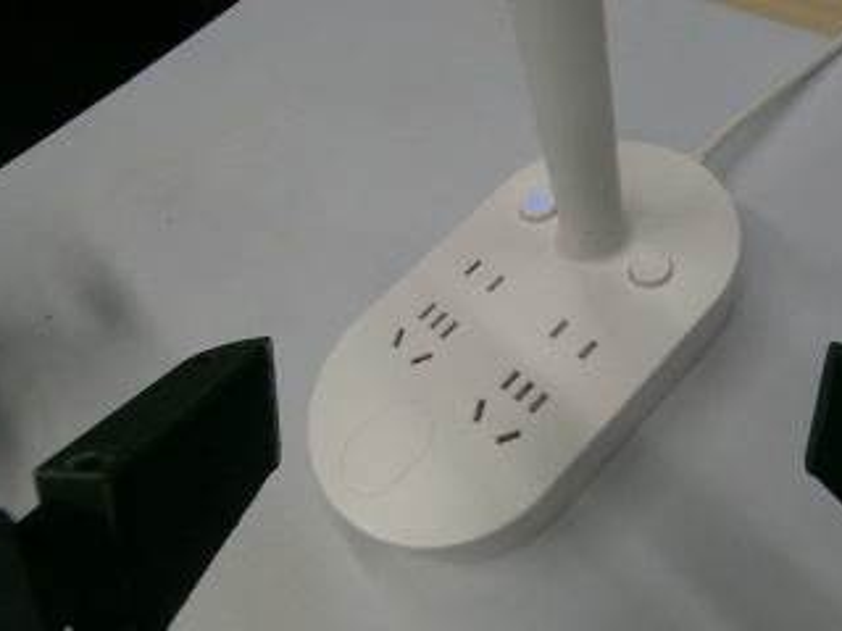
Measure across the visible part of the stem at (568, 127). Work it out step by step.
Actual size: about 2.2 cm
Opposite edges: (539, 130), (615, 123)
Apparent size = sqrt((615 - 539)^2 + (130 - 123)^2) = 76 px
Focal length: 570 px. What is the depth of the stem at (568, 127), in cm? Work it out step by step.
Distance from the camera = focal length * actual size / apparent size = 570 * 2.2 / 76 = 16.5 cm
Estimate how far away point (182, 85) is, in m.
0.41
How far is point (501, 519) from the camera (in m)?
0.17
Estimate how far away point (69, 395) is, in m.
0.28
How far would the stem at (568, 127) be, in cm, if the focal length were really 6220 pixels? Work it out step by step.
Distance from the camera = focal length * actual size / apparent size = 6220 * 2.2 / 76 = 180.1 cm
